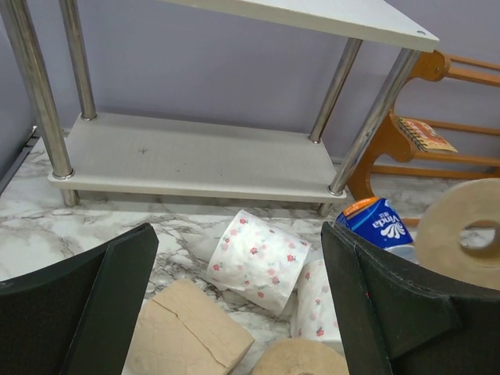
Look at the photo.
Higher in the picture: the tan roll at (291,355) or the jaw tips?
the jaw tips

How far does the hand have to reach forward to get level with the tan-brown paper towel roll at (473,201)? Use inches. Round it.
approx. 3 inches

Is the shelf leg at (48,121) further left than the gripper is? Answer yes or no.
yes

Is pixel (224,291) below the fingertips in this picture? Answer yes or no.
yes

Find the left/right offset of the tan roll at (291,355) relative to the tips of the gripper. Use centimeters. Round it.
right 5 centimeters

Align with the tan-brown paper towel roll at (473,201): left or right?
right

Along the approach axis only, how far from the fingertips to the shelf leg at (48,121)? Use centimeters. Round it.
approx. 25 centimeters

